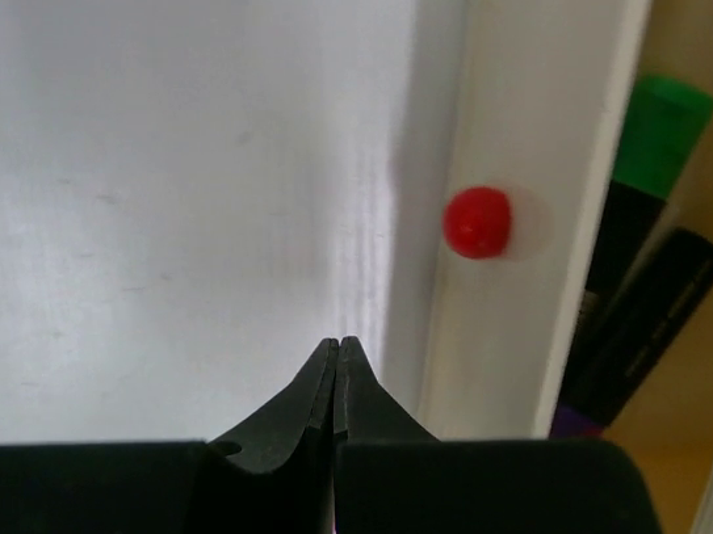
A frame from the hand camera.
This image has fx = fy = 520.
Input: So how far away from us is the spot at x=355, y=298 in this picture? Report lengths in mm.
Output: About 178 millimetres.
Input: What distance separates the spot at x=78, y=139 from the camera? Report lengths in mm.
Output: Approximately 149 millimetres.
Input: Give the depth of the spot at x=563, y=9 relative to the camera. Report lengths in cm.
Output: About 10.7 centimetres from the camera.
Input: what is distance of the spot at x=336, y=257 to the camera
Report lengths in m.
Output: Approximately 0.172 metres.
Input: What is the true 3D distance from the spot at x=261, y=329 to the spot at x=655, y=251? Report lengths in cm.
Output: My estimate is 13.9 centimetres.
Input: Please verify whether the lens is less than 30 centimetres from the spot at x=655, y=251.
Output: yep
